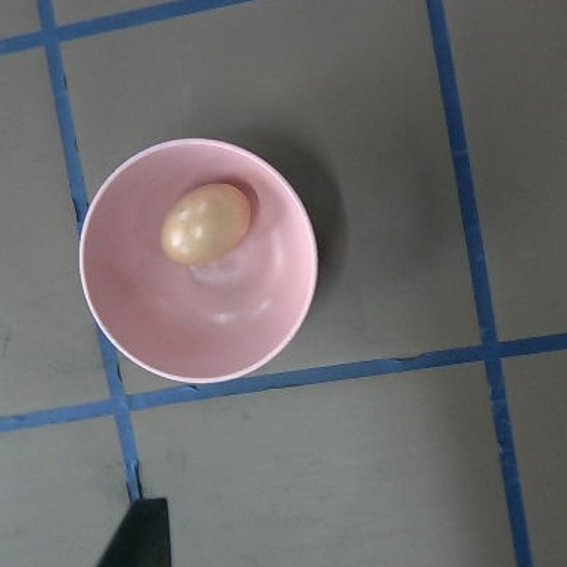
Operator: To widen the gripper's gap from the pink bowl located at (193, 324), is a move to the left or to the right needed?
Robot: Right.
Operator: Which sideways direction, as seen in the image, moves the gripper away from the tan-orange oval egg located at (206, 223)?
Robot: Right.
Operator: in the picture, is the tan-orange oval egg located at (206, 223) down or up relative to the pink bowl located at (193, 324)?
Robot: Up.
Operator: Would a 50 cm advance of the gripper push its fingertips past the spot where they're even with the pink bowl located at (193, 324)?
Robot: Yes.
